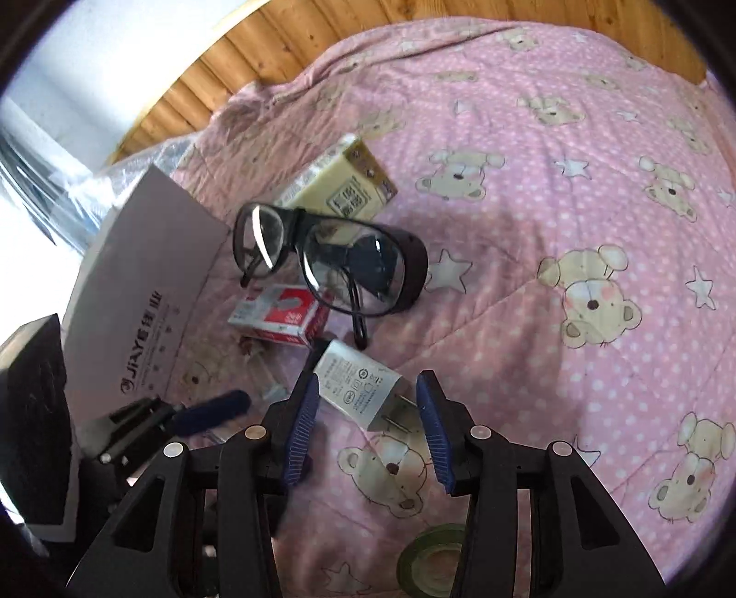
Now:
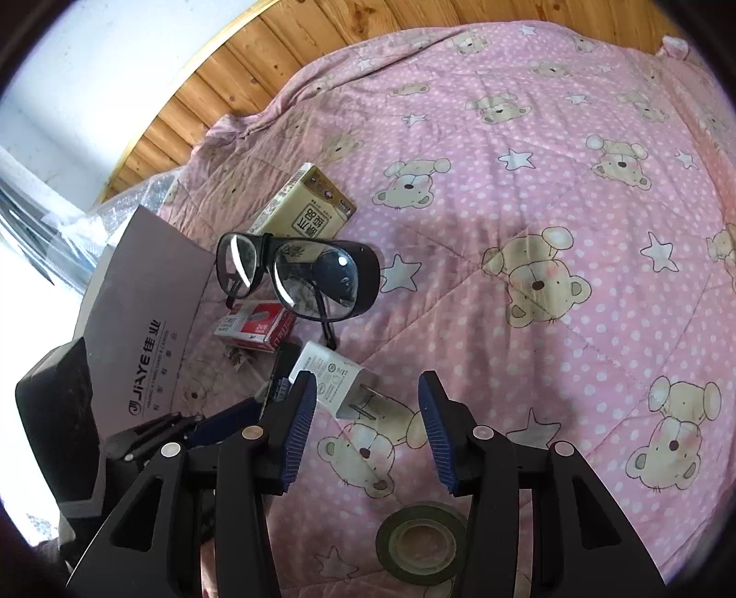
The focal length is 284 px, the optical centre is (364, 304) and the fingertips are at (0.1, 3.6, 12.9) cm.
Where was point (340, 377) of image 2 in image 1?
[373, 385]
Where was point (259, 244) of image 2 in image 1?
[288, 220]
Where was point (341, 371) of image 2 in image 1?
[375, 378]
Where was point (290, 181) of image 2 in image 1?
[327, 154]
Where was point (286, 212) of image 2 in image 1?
[322, 186]
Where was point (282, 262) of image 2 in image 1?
[311, 242]
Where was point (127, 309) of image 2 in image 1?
[127, 277]
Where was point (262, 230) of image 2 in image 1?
[292, 203]
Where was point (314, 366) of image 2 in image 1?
[341, 369]
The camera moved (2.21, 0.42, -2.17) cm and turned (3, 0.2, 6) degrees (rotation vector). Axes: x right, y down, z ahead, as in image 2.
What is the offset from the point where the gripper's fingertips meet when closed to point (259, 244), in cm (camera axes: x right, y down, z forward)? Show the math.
Same point in image 1: (288, 220)
Lens distortion: too large to triangulate
Depth ≈ 18.0 cm
Right of the camera ≈ -7.2 cm
Down from the camera ≈ -4.0 cm
From the fingertips = (right, down, depth) − fingertips = (-7.2, -4.0, 18.0) − (0.1, 3.6, 12.9) = (-7.3, -7.6, 5.1) cm
If I closed now, would that point be between the fingertips? no
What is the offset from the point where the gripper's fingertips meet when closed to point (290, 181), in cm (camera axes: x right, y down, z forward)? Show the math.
Same point in image 1: (327, 154)
Lens distortion: too large to triangulate
Depth ≈ 19.5 cm
Right of the camera ≈ -5.7 cm
Down from the camera ≈ -9.3 cm
From the fingertips = (right, down, depth) − fingertips = (-5.7, -9.3, 19.5) − (0.1, 3.6, 12.9) = (-5.8, -12.9, 6.6) cm
If I closed now, would that point be between the fingertips? no
